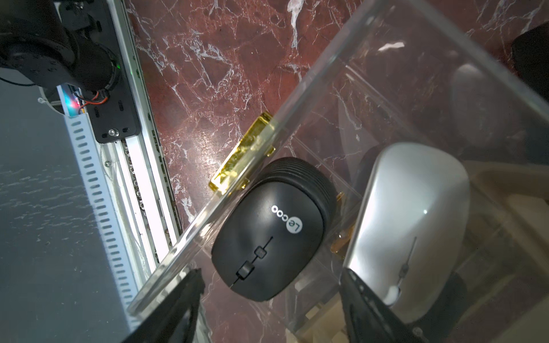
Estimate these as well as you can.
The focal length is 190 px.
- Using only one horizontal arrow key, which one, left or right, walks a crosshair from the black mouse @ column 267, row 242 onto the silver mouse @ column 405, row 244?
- right
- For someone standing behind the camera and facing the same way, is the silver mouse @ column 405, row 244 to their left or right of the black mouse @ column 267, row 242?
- right
